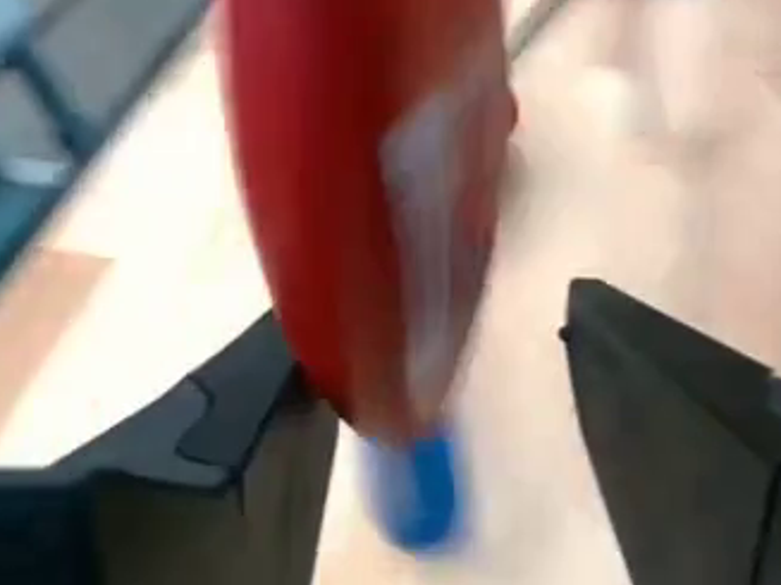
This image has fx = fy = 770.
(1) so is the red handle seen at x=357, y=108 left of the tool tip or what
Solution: yes
